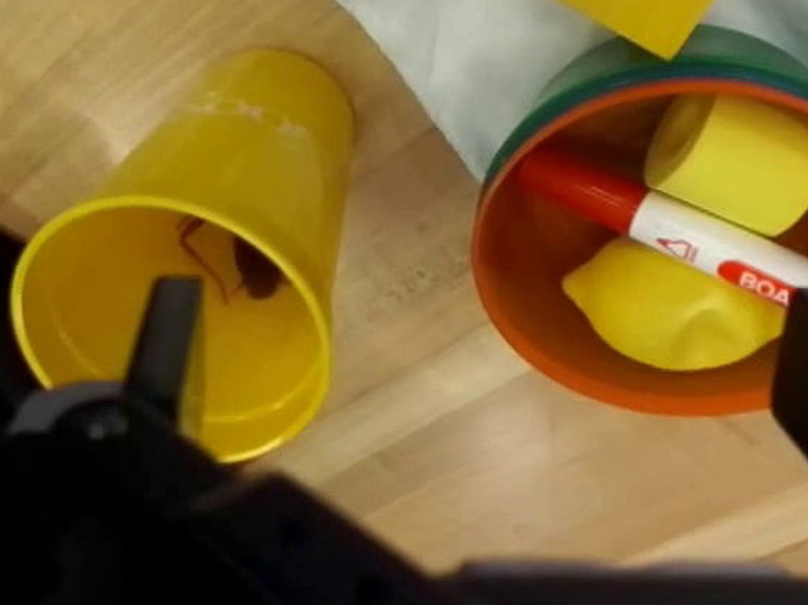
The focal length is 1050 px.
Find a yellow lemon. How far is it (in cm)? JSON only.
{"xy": [669, 307], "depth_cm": 31.1}
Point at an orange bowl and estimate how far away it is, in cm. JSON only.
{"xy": [534, 321], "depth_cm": 33.4}
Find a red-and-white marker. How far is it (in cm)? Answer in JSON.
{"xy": [713, 243], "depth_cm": 29.6}
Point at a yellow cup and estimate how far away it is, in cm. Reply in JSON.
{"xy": [261, 138], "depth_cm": 29.8}
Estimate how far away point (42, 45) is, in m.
0.381
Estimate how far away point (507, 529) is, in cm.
45.6
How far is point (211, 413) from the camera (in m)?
0.301
